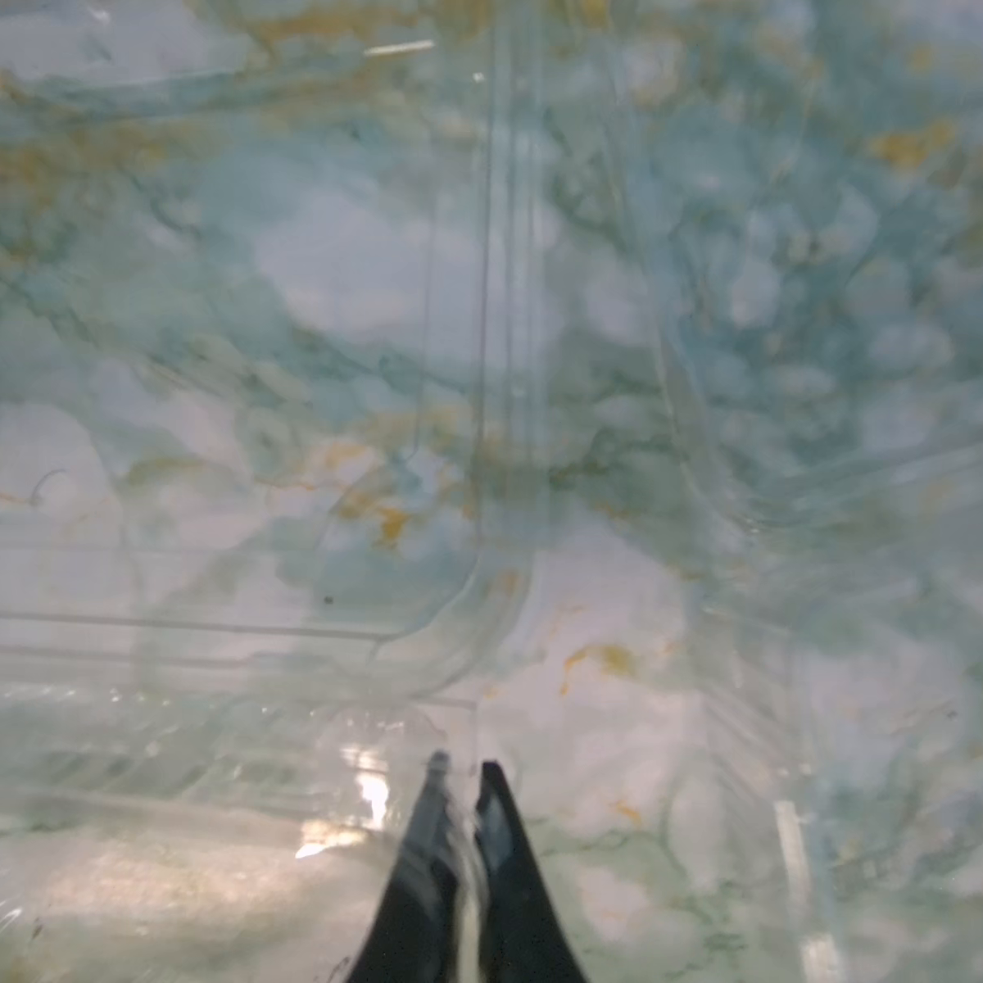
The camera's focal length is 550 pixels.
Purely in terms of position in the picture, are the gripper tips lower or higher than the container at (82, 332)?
Lower

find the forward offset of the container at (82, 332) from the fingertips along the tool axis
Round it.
8 centimetres

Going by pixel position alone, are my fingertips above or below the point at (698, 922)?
Above

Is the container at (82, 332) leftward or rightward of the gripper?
Left

